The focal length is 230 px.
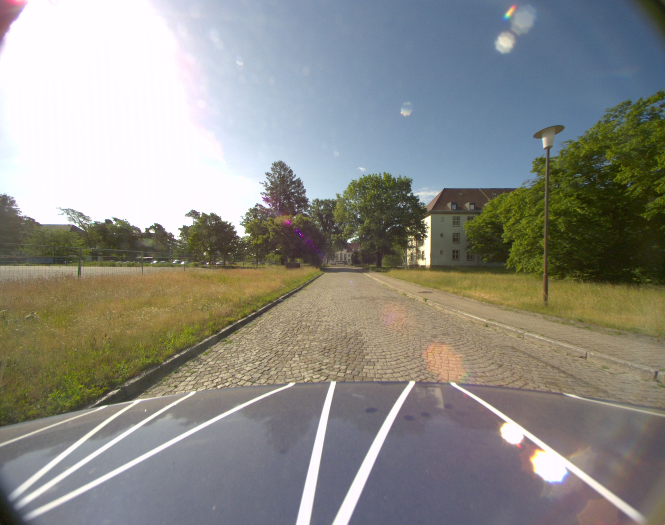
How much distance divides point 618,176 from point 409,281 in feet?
41.9

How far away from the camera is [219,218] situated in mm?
48850

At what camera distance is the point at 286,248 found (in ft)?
160

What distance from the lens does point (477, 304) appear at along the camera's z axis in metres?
8.88

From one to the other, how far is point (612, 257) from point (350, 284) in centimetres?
1793

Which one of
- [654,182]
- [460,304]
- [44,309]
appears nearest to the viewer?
[44,309]

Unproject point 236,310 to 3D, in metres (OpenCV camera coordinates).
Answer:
(-2.96, 1.38, 7.13)

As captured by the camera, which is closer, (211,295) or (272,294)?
(211,295)

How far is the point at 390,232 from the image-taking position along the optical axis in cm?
4238

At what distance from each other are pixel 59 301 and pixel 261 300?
5045mm

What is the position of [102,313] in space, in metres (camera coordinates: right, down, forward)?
(-5.63, 1.19, 5.69)

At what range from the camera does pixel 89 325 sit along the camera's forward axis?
440cm

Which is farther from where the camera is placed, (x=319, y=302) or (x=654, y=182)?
(x=654, y=182)

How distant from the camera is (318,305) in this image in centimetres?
929

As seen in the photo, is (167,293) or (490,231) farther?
(490,231)

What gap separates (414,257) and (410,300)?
5073 cm

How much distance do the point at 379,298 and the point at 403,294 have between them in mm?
2795

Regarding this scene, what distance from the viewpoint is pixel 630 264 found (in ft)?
48.7

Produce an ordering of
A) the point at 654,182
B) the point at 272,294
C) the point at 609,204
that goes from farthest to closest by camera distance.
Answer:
the point at 609,204
the point at 654,182
the point at 272,294

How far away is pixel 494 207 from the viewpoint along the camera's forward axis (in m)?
39.2

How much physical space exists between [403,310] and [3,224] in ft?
375

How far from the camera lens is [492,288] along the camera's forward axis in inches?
425

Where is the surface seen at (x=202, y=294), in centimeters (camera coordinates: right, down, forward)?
(-438, 98, 778)
